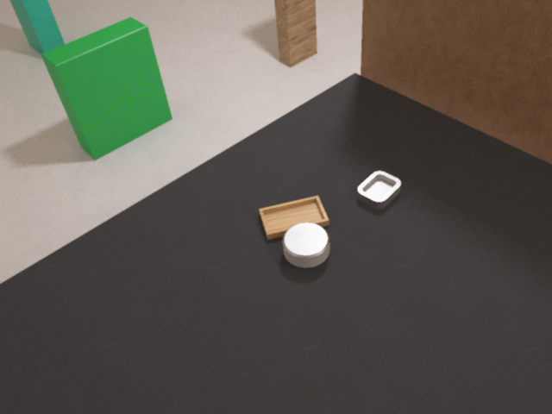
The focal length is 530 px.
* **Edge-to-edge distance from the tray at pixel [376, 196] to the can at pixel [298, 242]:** 12 centimetres
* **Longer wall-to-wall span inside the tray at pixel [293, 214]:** 11 centimetres
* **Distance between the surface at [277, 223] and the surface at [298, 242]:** 9 centimetres
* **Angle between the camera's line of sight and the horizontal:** 45 deg
